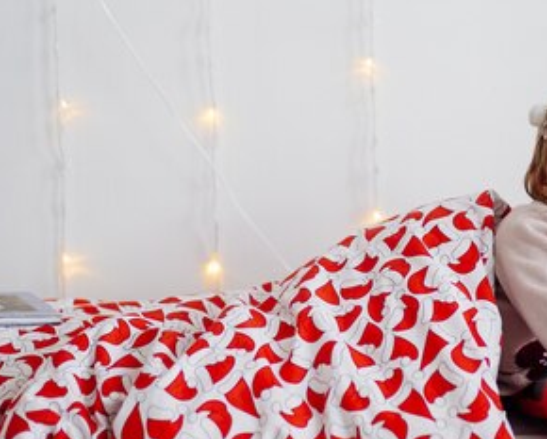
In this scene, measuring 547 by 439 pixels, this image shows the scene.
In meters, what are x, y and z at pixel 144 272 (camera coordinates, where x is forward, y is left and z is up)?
(2.43, 0.32, -0.13)

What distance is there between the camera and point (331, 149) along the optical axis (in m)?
2.37

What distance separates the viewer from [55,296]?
2.45 meters

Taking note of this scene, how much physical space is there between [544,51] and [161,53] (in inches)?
35.8

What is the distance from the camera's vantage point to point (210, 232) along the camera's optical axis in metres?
2.41

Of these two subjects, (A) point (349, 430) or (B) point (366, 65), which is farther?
(B) point (366, 65)

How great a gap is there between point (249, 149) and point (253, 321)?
95 cm

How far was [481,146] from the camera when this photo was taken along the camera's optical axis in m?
2.36

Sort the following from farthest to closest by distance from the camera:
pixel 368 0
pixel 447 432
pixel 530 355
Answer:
pixel 368 0 → pixel 530 355 → pixel 447 432

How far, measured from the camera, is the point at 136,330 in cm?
154

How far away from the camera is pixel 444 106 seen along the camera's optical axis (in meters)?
2.35

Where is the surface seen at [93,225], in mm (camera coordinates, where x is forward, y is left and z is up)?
(2423, 440, -13)

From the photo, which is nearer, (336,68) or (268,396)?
(268,396)

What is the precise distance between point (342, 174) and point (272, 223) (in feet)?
0.68

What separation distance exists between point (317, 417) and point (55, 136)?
1.30m

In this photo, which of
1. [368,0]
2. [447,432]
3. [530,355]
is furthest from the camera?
[368,0]

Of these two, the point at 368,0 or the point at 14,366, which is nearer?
the point at 14,366

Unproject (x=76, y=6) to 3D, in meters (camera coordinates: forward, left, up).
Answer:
(2.34, 0.47, 0.51)

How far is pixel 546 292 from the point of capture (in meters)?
1.42

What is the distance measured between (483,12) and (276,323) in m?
1.16

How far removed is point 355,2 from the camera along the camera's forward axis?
2.31 meters

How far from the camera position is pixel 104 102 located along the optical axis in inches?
93.3

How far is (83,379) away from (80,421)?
8cm
